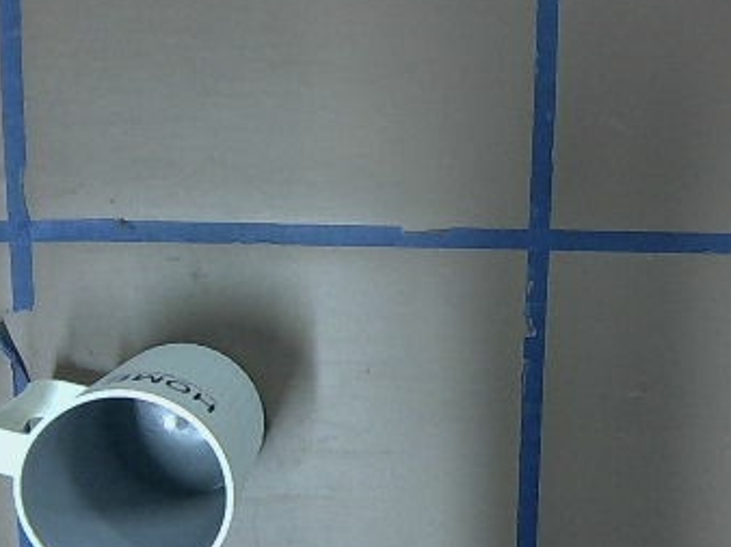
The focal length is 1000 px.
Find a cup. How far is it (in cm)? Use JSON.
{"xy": [128, 468], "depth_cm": 47.5}
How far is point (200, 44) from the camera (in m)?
0.454
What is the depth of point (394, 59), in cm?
45.7
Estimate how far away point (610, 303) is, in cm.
47.5
